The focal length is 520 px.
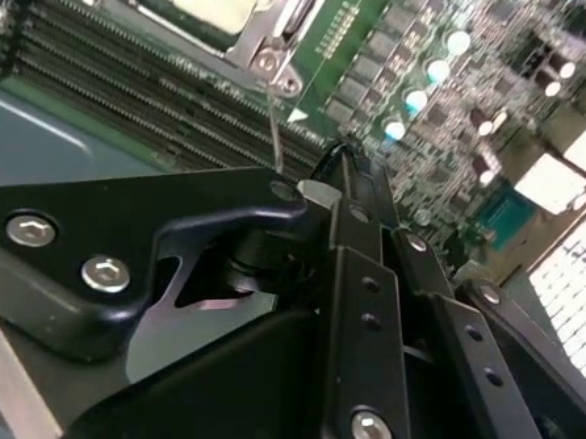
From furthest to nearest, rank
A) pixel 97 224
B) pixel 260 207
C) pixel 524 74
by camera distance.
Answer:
pixel 524 74, pixel 260 207, pixel 97 224

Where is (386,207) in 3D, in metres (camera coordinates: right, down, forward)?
(0.026, -0.003, 0.141)

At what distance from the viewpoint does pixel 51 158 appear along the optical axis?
0.695 feet

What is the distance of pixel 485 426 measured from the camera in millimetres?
73

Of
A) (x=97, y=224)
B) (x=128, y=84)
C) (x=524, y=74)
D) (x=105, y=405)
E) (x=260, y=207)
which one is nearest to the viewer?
(x=105, y=405)

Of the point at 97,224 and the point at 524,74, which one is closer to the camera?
the point at 97,224

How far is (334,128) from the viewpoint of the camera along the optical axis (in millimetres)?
218

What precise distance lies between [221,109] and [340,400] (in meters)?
0.168

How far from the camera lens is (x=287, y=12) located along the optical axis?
19.0 centimetres

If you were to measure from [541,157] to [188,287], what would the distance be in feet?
0.470

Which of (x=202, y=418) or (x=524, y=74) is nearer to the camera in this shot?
(x=202, y=418)

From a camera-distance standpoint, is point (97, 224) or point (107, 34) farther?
point (107, 34)

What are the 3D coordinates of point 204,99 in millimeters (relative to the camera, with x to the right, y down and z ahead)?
(-36, -49, 214)

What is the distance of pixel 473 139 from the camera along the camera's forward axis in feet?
0.711

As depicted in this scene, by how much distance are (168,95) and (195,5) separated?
1.56 inches

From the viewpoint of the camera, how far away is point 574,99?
20.1 centimetres

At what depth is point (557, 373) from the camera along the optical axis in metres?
0.099

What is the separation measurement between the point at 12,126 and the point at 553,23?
21.5 cm

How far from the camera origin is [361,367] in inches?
2.92

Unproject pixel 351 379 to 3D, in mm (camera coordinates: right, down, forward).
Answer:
(8, 22, 71)

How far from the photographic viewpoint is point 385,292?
0.094 meters

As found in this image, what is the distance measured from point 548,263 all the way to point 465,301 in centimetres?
10.2

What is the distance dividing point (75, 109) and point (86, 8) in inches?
1.65
